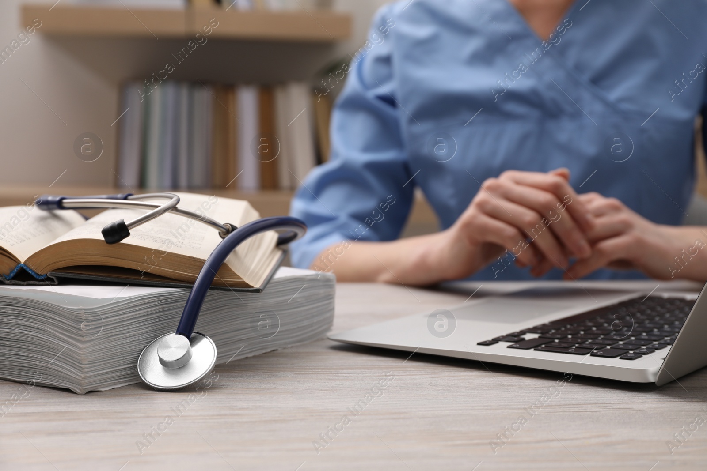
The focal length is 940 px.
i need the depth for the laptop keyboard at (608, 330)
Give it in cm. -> 63.1 cm
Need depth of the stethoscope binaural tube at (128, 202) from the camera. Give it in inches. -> 23.6 in
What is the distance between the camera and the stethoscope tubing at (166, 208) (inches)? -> 23.0 in
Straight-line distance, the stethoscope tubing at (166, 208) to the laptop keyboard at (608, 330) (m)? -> 0.304 m
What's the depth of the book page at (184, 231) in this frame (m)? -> 0.601 m
